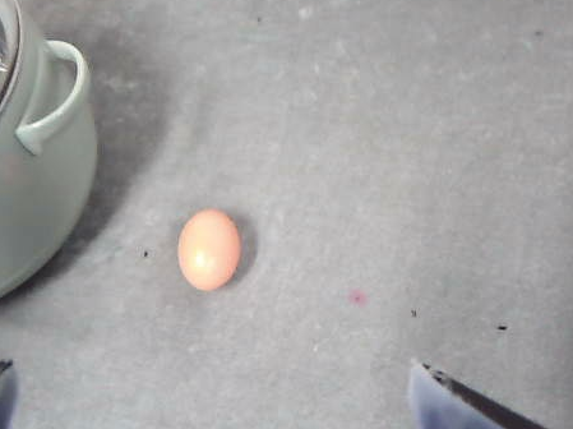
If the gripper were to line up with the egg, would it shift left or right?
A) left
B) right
A
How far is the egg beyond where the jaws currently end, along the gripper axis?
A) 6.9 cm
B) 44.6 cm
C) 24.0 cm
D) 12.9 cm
C
